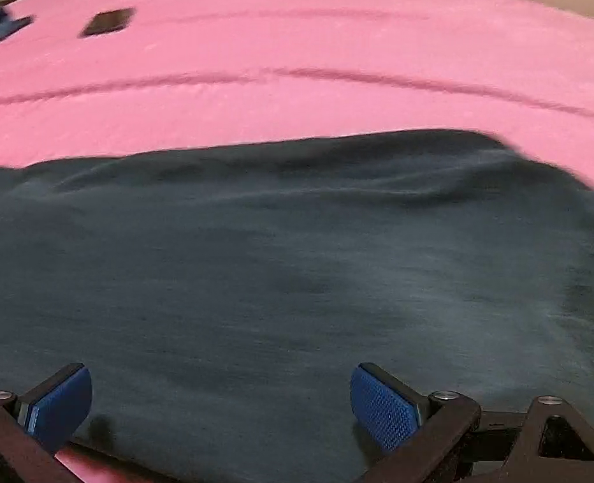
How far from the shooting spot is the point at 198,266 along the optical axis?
23.9cm

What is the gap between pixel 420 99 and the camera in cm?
42.4

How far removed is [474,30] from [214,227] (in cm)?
63.3

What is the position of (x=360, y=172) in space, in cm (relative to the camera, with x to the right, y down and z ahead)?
(4.2, -4.4, 30.4)

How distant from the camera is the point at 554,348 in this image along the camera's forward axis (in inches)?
7.85

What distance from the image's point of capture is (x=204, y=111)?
0.393 metres

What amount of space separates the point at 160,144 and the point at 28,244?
13.7 cm

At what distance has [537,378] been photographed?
0.609 feet

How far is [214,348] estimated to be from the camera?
0.199m

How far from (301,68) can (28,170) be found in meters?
0.296

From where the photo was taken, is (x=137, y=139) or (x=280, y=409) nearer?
(x=280, y=409)

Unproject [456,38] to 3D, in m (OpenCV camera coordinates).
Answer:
(0.243, -0.294, 0.625)

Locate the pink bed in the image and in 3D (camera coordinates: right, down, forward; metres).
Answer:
(346, 37), at (0.072, -0.269, 0.587)

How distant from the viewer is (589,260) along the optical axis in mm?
244

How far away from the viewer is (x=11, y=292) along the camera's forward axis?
21.8cm

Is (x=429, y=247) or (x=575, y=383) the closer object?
(x=575, y=383)

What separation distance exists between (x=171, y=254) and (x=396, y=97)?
0.280 m

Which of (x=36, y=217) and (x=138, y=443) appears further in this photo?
(x=36, y=217)
